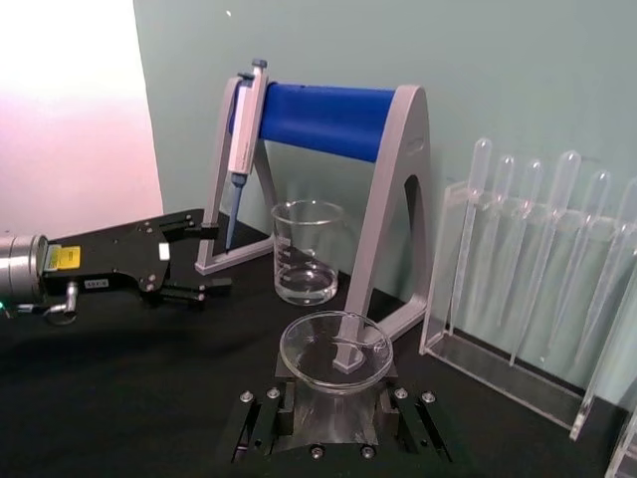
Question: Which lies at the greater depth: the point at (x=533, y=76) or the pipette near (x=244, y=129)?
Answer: The pipette near (x=244, y=129)

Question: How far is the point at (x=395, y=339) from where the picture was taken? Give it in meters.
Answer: 0.446 meters

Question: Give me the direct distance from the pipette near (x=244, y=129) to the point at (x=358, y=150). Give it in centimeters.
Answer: 16.4 centimeters

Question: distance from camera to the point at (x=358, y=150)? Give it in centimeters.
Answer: 38.6 centimeters

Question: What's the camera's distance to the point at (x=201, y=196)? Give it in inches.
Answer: 35.8 inches

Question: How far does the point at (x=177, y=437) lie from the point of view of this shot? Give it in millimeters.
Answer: 328 millimeters

